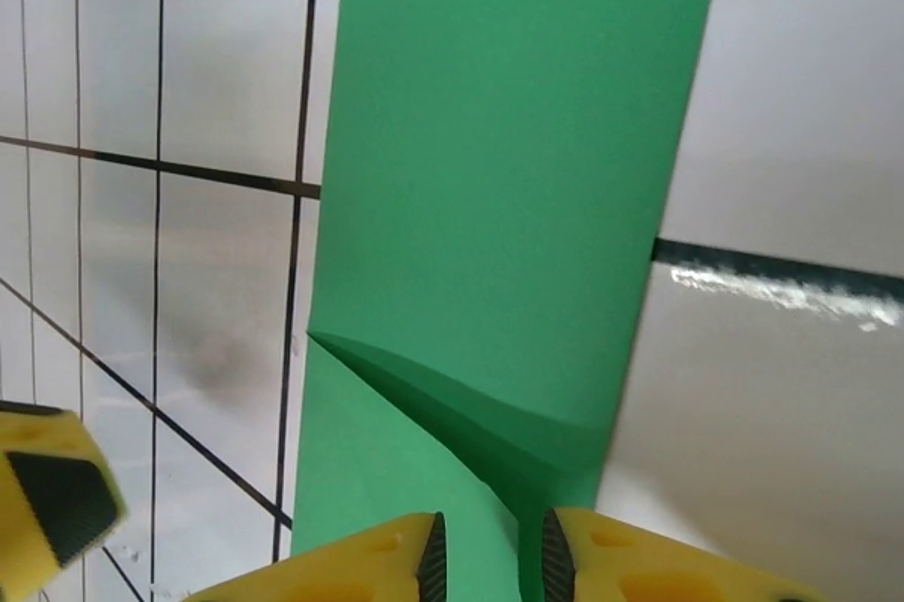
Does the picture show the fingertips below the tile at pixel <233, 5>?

Yes.

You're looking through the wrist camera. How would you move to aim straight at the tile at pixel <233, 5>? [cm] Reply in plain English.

The offset is 8 cm left and 8 cm up.

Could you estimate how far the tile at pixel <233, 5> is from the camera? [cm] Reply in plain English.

Roughly 18 cm.

